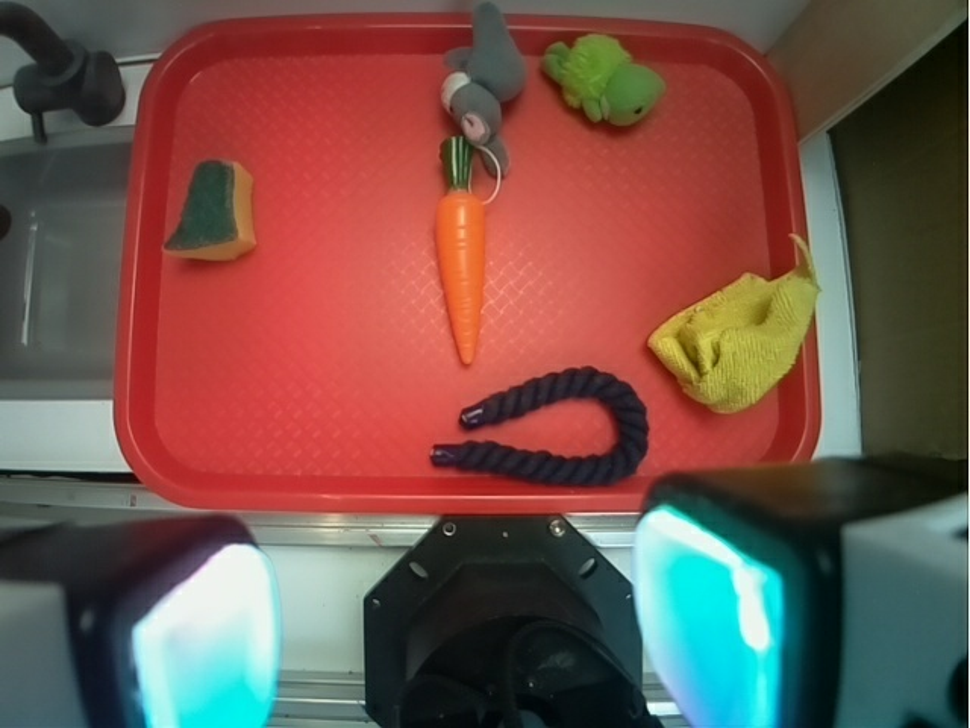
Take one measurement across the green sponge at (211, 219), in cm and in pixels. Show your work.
True size: about 5.6 cm
Edge pixels: (208, 259), (218, 159)
Size in pixels = sqrt((218 - 208)^2 + (259 - 159)^2) = 100 px
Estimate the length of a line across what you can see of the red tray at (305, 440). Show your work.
True size: about 39.8 cm
Edge pixels: (125, 263), (790, 263)
Size in pixels = 790 - 125 = 665 px
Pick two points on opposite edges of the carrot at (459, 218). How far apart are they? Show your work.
True size: about 12.5 cm
Edge pixels: (459, 137), (459, 357)
Size in pixels = 357 - 137 = 220 px
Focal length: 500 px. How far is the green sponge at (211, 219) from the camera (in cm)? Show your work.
Depth = focal length * true size / size in pixels = 500 * 5.6 / 100 = 28.0 cm
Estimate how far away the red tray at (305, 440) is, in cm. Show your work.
Depth = focal length * true size / size in pixels = 500 * 39.8 / 665 = 29.9 cm
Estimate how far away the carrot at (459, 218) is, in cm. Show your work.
Depth = focal length * true size / size in pixels = 500 * 12.5 / 220 = 28.4 cm
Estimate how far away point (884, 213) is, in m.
0.283
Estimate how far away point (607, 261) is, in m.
0.301
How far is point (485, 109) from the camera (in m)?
0.277
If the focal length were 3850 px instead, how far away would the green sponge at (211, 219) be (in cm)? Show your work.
Depth = focal length * true size / size in pixels = 3850 * 5.6 / 100 = 215.6 cm
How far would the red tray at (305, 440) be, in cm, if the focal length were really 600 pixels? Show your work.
Depth = focal length * true size / size in pixels = 600 * 39.8 / 665 = 35.9 cm
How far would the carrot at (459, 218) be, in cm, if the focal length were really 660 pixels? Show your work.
Depth = focal length * true size / size in pixels = 660 * 12.5 / 220 = 37.5 cm
